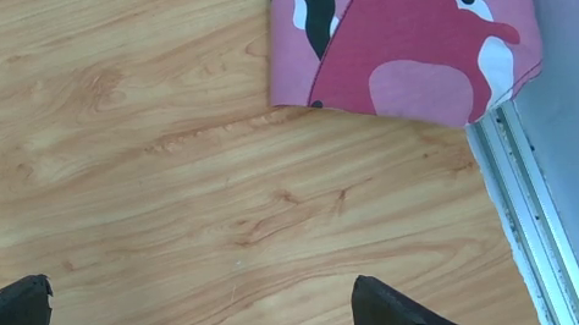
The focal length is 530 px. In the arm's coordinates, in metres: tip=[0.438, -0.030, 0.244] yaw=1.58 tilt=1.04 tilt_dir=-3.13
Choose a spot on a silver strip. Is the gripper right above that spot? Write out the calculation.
Silver strip: pixel (544, 247)
Where the gripper would land: (215, 300)
Offset right in the image ~ 0.237 m
Offset up in the image ~ 0.037 m
Image right, in the arm's axes = (cos(yaw), sin(yaw)) = (cos(1.58), sin(1.58)) = (-0.009, 1.000)
Image up, in the arm's axes = (-sin(yaw), cos(yaw)) = (-1.000, -0.009)
Move = offset right * image right + offset up * image up = 0.237 * (-0.009, 1.000) + 0.037 * (-1.000, -0.009) = (-0.039, 0.237) m
New position = tip + move = (0.438, -0.030) + (-0.039, 0.237) = (0.399, 0.207) m
Length of the move = sqrt((-0.039)**2 + 0.237**2) = 0.240 m
Lined up (within 0.02 m)? 0.240 >= 0.02, so no
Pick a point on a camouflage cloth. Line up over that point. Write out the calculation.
Camouflage cloth: pixel (403, 21)
Where the gripper would land: (215, 300)
Offset right in the image ~ 0.121 m
Offset up in the image ~ 0.173 m
Image right, in the arm's axes = (cos(yaw), sin(yaw)) = (cos(1.58), sin(1.58)) = (-0.009, 1.000)
Image up, in the arm's axes = (-sin(yaw), cos(yaw)) = (-1.000, -0.009)
Move = offset right * image right + offset up * image up = 0.121 * (-0.009, 1.000) + 0.173 * (-1.000, -0.009) = (-0.174, 0.119) m
New position = tip + move = (0.438, -0.030) + (-0.174, 0.119) = (0.264, 0.089) m
Length of the move = sqrt((-0.174)**2 + 0.119**2) = 0.211 m
Lined up before the move (within 0.02 m)? 0.211 >= 0.02, so no
